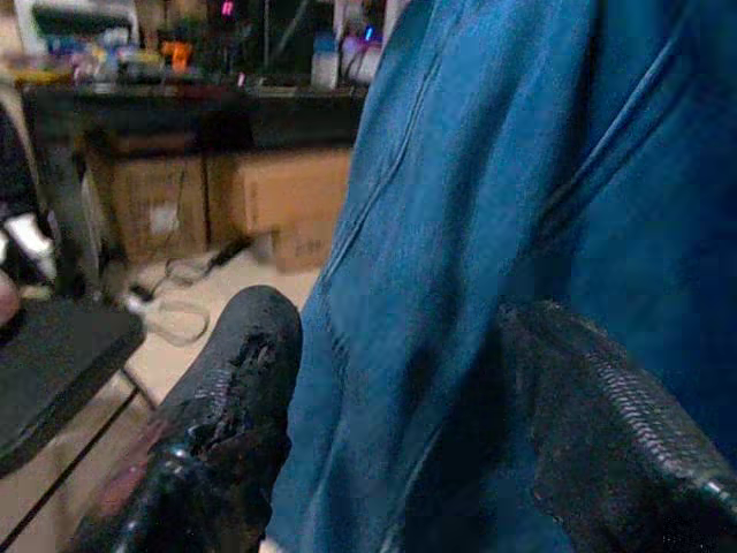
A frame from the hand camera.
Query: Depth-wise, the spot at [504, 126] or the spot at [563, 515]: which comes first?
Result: Depth-wise, of the spot at [504, 126] and the spot at [563, 515], the nearer is the spot at [563, 515].
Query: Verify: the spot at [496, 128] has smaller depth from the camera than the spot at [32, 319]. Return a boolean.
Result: true
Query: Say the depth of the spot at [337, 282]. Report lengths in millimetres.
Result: The distance from the camera to the spot at [337, 282] is 191 millimetres.
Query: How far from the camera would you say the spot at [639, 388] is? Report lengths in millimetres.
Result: Along the camera's viewing axis, the spot at [639, 388] is 66 millimetres out.
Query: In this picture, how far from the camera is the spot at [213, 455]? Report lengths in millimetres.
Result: In camera coordinates, the spot at [213, 455] has a depth of 60 millimetres.
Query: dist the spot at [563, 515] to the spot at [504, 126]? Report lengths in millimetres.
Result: Measured in 3D, the distance from the spot at [563, 515] to the spot at [504, 126] is 84 millimetres.
